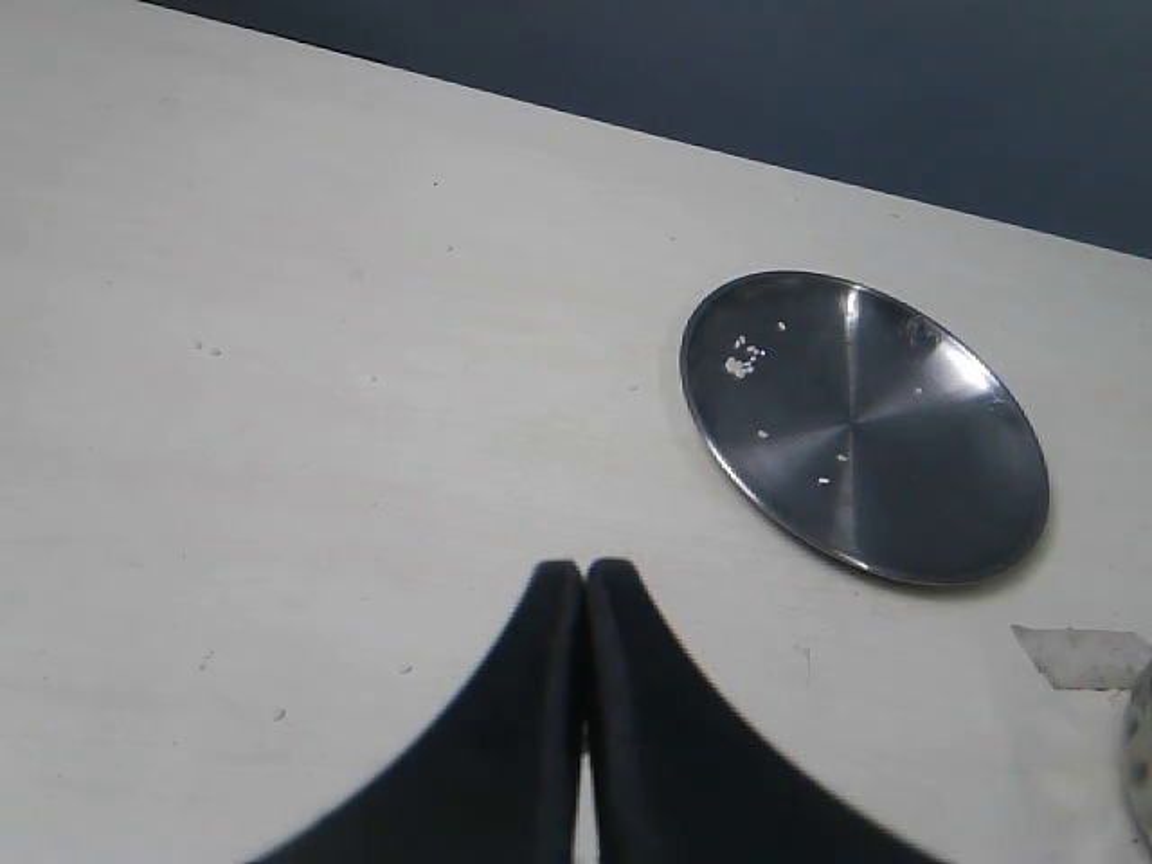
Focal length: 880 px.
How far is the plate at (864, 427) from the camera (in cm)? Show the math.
Real size ≈ 19.7 cm
Edge pixels: (695, 311), (1034, 548)
Size in the image = √((1034 - 695)² + (548 - 311)²) = 414 px
Depth = focal length × real size / size in the image = 880 × 19.7 / 414 = 41.9 cm
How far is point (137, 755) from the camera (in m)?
0.28
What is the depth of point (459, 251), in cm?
46.6
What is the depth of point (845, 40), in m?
0.73
